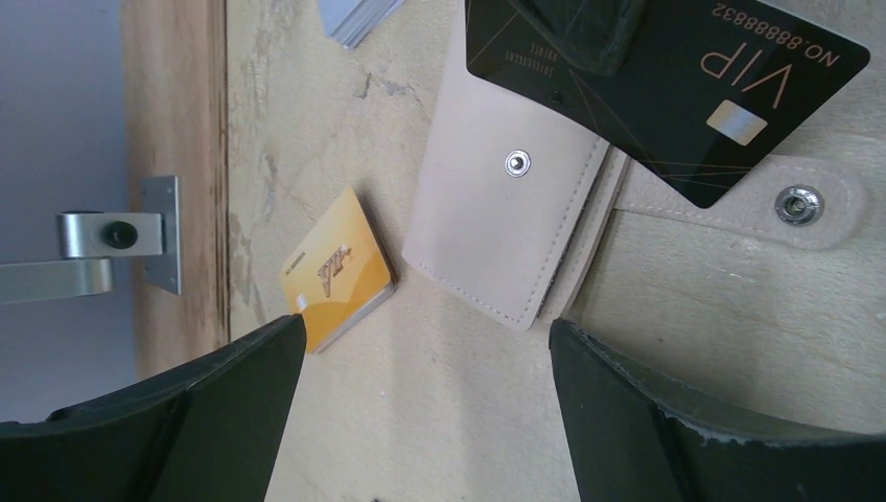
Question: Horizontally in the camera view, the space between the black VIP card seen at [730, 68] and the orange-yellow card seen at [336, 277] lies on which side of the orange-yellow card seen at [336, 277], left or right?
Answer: right

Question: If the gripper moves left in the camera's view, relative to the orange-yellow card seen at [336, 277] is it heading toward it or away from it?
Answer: toward it

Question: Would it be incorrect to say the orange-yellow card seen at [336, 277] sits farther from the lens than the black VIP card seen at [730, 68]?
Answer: no

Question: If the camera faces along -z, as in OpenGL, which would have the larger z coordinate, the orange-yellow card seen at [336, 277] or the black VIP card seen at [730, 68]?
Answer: the black VIP card

